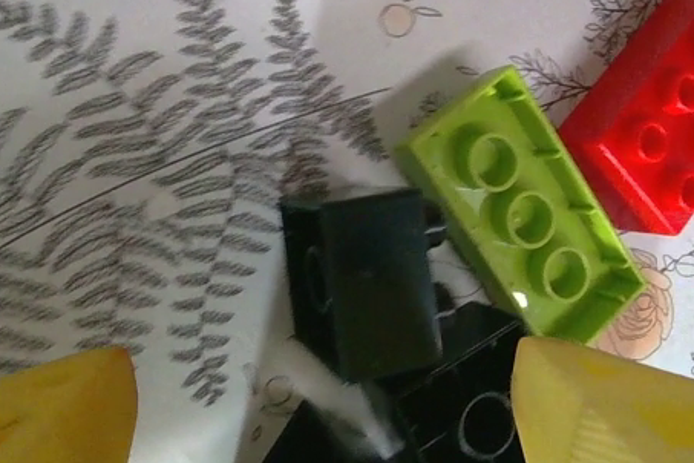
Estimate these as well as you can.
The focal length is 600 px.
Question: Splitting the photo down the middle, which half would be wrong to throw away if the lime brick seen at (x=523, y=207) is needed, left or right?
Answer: right

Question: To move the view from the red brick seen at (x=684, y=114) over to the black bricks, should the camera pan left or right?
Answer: left

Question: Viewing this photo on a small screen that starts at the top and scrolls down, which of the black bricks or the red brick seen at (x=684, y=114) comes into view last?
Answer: the black bricks

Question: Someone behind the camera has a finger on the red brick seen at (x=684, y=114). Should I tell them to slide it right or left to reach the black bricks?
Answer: left

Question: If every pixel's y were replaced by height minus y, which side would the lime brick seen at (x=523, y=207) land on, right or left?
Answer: right

